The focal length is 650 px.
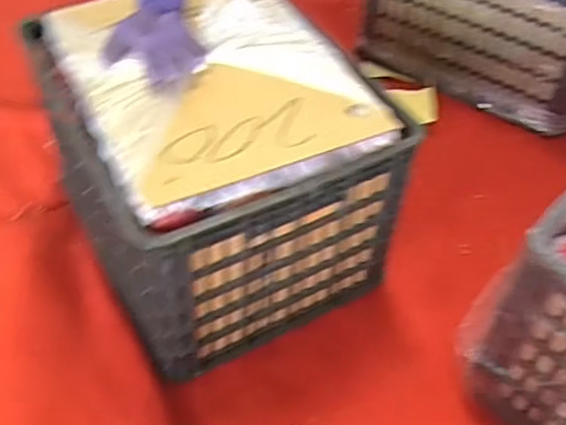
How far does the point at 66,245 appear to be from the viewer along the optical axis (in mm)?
1030

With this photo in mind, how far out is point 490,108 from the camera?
1313 mm

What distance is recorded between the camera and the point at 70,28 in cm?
88.9

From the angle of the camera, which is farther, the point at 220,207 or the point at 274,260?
the point at 274,260

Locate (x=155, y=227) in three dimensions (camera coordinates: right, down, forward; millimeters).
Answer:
(-134, 16, 690)

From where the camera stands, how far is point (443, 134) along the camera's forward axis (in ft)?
4.260

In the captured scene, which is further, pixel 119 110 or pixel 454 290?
pixel 454 290

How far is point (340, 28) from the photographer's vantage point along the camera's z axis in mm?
1484

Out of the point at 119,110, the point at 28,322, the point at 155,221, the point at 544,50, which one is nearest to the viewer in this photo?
the point at 155,221

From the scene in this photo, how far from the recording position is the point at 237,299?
2.734 ft

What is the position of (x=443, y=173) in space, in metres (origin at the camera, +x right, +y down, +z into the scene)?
(0.303, -0.074, 1.215)

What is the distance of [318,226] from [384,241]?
164 millimetres

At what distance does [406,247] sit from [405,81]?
483mm

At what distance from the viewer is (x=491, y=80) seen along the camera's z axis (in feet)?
4.223

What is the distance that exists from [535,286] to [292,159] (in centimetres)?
30.6

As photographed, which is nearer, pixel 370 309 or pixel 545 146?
pixel 370 309

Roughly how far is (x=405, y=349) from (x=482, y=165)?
1.551 feet

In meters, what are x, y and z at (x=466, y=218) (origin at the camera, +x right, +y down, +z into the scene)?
(0.319, 0.011, 1.118)

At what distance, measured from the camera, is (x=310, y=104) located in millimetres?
800

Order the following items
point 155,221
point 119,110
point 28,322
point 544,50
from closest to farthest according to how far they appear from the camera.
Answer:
point 155,221 < point 119,110 < point 28,322 < point 544,50

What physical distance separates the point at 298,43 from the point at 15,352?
57.8 centimetres

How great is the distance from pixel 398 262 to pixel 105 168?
0.505 meters

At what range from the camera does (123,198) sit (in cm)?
70.5
